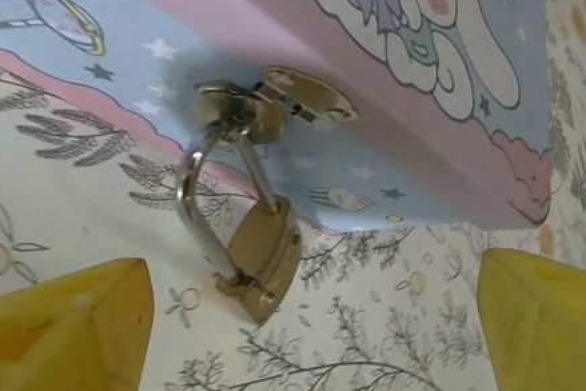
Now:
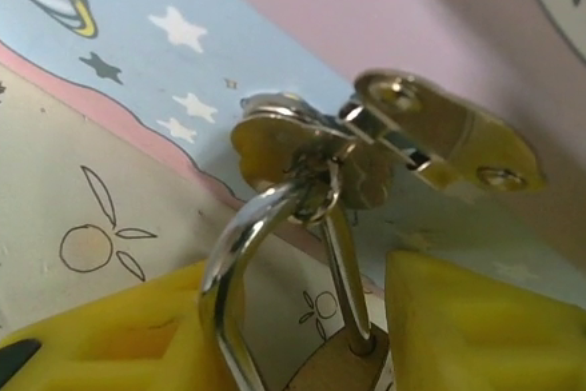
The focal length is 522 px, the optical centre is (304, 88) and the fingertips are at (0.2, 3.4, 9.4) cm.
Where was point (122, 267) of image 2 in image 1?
[16, 274]
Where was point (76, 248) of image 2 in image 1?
out of view
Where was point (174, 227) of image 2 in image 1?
[63, 241]
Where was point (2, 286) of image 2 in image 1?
out of view
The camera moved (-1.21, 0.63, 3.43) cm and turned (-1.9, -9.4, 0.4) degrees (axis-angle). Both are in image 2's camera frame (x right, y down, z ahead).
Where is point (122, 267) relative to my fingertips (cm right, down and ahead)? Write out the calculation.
In image 1: (16, 274)
Lens distortion: small
With the camera's turn undone = (16, 274) rotated by (1.9, 9.4, -0.4) degrees = (123, 244)
Shift in y = 244 - 267 = -23 px
Pixels from centre = 244 - 88 = 156 px
Depth = (focal length × move down - pixels from centre × move ahead) / shift = (522 × 0.63 - 156 × 3.43) / (-23) = (328.86 - 535.08) / (-23) = -206.22 / (-23) = 9.0 cm
Right of the camera = (x - centre x) × depth / focal length = (122 - 304) × 9.0 / 522 = -3.1 cm
Down from the camera = (y - centre y) × depth / focal length = (267 - 88) × 9.0 / 522 = 3.1 cm
From the fingertips = (right, down, depth) - fingertips = (-3.1, 3.1, 9.0) - (0.2, 3.4, 9.4) = (-3.3, -0.3, -0.4) cm
Between the fingers? maybe
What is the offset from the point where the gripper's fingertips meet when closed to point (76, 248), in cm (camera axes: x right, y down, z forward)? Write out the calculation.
In image 1: out of view, so can't triangulate
Depth by eye ≈ 8.7 cm
Right of the camera = (x - centre x) × depth / focal length = (76 - 304) × 8.7 / 522 = -3.8 cm
Down from the camera = (y - centre y) × depth / focal length = (248 - 88) × 8.7 / 522 = 2.7 cm
From the fingertips = (right, down, depth) - fingertips = (-3.8, 2.7, 8.7) - (0.2, 3.4, 9.4) = (-4.0, -0.7, -0.7) cm
Between the fingers? maybe
